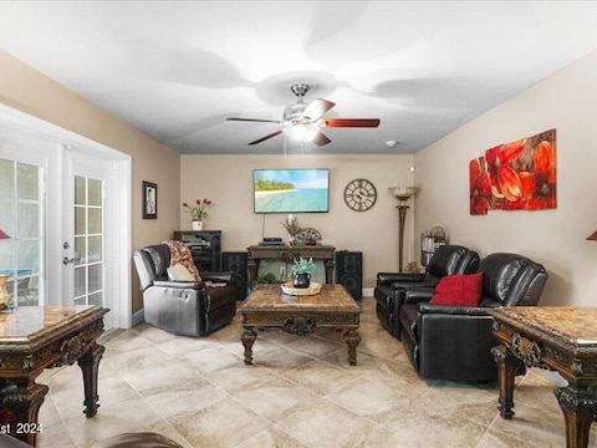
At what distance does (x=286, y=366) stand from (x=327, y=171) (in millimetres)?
3528

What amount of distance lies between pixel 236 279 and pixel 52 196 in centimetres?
257

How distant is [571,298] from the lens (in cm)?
253

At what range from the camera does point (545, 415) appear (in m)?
2.23

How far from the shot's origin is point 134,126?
4089mm

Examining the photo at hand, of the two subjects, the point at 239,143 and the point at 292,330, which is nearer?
the point at 292,330

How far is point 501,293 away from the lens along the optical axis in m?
2.77

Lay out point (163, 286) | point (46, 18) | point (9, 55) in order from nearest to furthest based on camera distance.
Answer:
1. point (46, 18)
2. point (9, 55)
3. point (163, 286)

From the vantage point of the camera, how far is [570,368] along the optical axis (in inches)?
61.8

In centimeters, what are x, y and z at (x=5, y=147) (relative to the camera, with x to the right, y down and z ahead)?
(-222, -58, 251)

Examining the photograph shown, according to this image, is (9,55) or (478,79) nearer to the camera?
(9,55)

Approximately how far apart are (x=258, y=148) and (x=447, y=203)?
9.76 ft

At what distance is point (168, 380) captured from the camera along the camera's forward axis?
106 inches

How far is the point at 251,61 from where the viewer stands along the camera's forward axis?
8.02ft

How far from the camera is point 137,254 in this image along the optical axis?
3842 millimetres

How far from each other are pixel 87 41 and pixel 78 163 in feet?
5.29

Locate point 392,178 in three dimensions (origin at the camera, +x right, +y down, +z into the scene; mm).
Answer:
(1630, -788, 5769)

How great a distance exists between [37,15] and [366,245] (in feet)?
16.3

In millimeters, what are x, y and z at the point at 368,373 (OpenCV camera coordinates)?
(595, 1272, 2815)

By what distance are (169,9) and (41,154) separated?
193 cm

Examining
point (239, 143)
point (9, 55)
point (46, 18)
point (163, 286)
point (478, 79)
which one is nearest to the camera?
point (46, 18)

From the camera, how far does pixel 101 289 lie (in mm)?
3846

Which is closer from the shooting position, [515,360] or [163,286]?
[515,360]
